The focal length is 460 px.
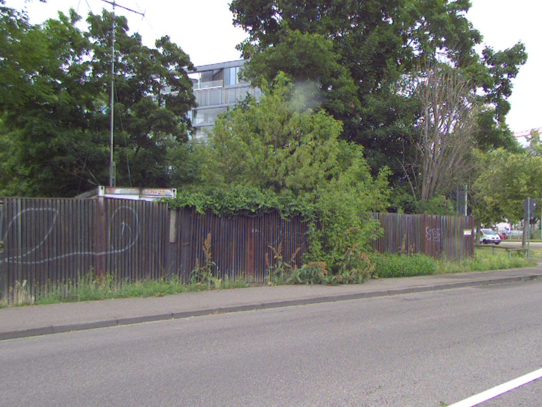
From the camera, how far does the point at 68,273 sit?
9384mm

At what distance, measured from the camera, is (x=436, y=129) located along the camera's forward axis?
19.3 m

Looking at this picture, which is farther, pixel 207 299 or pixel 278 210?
pixel 278 210

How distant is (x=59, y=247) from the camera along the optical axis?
9260 mm

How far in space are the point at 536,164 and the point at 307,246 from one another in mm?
27064

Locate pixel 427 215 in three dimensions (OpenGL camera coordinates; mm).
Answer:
(5886, -449, -17567)

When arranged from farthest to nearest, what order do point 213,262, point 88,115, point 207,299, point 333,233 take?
point 88,115 > point 333,233 > point 213,262 > point 207,299

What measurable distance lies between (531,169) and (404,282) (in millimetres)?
27840

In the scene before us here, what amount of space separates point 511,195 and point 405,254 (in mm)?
24520

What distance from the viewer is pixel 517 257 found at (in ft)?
67.1

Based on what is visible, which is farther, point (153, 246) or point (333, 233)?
point (333, 233)

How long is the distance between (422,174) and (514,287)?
756 cm

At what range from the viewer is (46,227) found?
9104 millimetres

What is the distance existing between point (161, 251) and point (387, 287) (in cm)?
569

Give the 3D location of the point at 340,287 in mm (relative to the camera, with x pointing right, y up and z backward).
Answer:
(1693, -1975, -11294)

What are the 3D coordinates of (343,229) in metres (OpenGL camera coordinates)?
(2.06, -0.73, -13.29)

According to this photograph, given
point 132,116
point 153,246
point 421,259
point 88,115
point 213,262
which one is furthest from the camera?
point 88,115

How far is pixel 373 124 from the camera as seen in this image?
19.8m

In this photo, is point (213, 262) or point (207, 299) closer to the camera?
point (207, 299)

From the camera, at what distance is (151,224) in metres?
10.5

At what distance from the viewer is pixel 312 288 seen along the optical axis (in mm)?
10944

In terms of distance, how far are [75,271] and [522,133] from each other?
3633 centimetres

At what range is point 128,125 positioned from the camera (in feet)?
92.2
